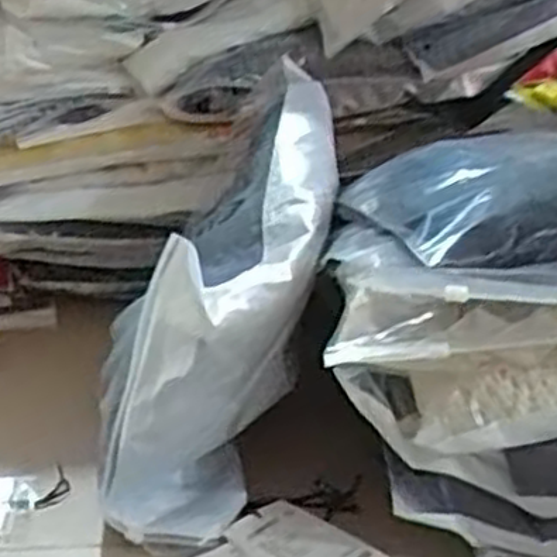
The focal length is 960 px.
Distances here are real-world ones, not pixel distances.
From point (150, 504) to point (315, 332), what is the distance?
0.24m

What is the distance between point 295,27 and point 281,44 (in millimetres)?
35

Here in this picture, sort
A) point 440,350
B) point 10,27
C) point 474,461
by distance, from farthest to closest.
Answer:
point 10,27, point 474,461, point 440,350

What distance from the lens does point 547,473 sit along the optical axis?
62.2 centimetres

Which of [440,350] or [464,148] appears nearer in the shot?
[440,350]

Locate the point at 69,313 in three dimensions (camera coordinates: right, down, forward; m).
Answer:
(-0.236, 0.040, 1.067)

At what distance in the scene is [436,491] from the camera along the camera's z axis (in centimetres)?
64.6

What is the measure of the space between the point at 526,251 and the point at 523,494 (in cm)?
15.7

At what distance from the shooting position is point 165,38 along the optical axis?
3.604ft

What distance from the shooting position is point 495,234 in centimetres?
61.6

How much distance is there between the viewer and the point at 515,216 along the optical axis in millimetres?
622

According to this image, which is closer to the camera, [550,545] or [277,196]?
[550,545]

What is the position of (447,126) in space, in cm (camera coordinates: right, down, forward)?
(19.8, -17.9, 114.9)

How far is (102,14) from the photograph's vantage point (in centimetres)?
105.9

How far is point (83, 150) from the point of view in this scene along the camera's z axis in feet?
3.41

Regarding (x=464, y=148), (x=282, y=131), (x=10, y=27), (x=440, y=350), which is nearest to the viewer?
(x=440, y=350)

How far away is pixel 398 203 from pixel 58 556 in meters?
0.36

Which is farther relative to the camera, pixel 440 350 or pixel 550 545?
pixel 550 545

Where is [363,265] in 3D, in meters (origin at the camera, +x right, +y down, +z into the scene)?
(0.055, -0.008, 0.630)

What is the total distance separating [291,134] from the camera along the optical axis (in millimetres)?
855

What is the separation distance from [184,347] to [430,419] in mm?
171

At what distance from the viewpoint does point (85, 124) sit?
109.0 cm

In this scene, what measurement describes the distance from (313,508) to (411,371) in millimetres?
167
